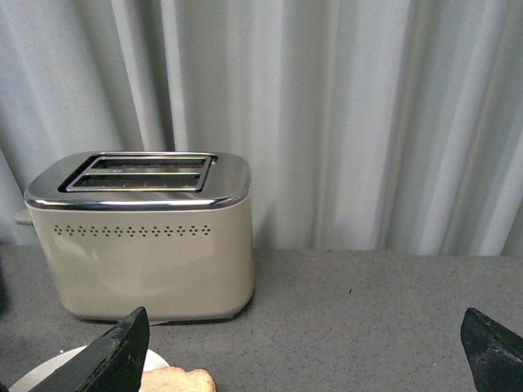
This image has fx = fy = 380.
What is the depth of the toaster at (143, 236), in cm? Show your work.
Physical size ≈ 23.4 cm
Endpoints: (40, 240), (250, 232)
Apparent size = √((250 - 40)² + (240 - 232)²) = 210 px
Depth = focal length · physical size / apparent size = 380 · 23.4 / 210 = 42.3 cm
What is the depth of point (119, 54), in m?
0.517
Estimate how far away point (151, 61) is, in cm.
52.9
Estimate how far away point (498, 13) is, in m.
0.456
